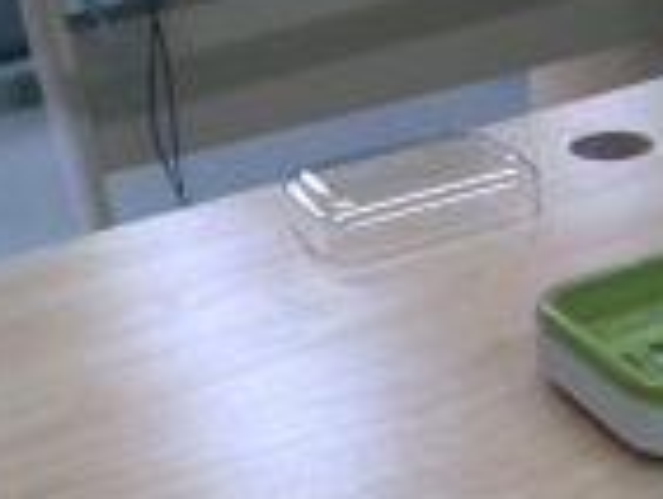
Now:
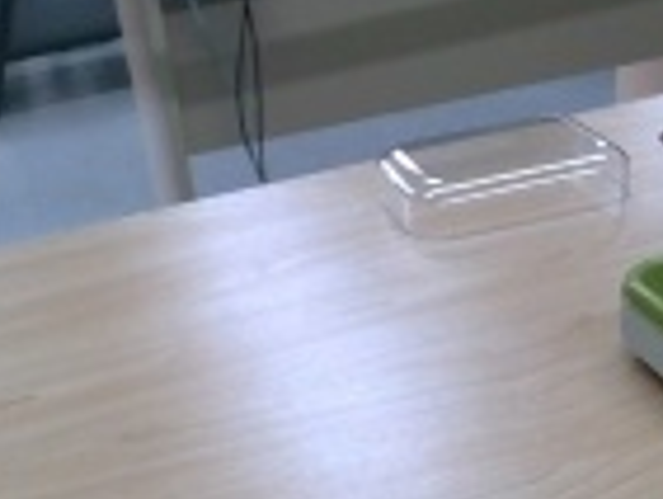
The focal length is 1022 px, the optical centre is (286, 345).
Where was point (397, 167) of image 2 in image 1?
[306, 190]
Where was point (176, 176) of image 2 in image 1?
[93, 197]
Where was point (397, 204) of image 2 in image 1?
[307, 229]
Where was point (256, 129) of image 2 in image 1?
[171, 145]
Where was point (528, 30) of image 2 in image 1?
[441, 36]
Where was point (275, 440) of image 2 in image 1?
[185, 490]
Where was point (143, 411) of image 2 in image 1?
[46, 465]
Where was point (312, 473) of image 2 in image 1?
out of view
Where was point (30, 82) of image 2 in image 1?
out of view
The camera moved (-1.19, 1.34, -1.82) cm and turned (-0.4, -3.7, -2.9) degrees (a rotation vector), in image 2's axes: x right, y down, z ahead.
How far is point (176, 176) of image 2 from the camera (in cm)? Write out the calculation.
In image 1: (93, 197)
Lens distortion: small
Corrected for the turn = (93, 197) rotated by (0.4, 3.7, 2.9) degrees = (168, 183)
Parallax in x = 168 - 176 = -8 px, too small to triangulate
Depth ≈ 163.7 cm
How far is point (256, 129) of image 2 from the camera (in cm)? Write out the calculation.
In image 1: (171, 145)
Lens distortion: small
Corrected for the turn = (171, 145) rotated by (0.4, 3.7, 2.9) degrees = (248, 135)
Parallax in x = 248 - 256 = -8 px, too small to triangulate
Depth ≈ 161.0 cm
